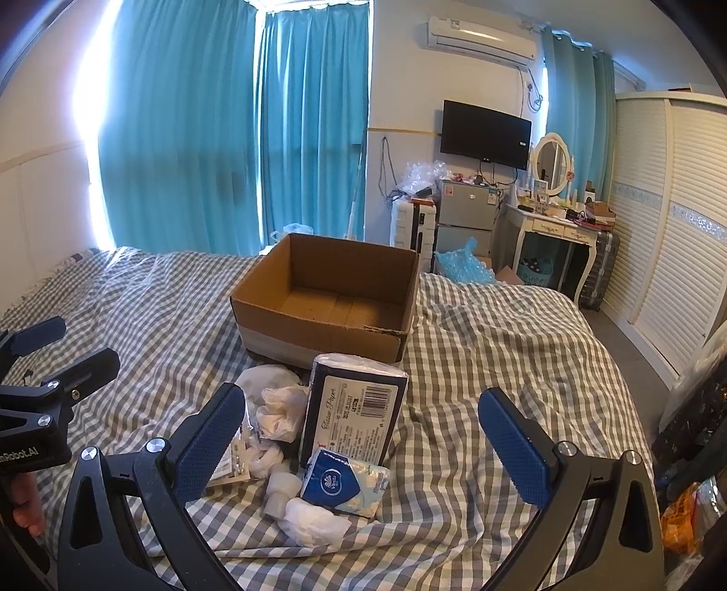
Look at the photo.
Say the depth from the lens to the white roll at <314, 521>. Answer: 16.6 centimetres
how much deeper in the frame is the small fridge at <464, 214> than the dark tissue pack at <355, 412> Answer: 145.8 centimetres
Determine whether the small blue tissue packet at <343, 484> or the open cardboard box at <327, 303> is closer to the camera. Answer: the small blue tissue packet
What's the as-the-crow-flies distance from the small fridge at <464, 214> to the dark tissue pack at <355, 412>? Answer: 174.6 centimetres
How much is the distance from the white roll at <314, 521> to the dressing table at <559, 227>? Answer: 209.5 centimetres
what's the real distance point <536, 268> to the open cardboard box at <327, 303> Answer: 191.9 centimetres
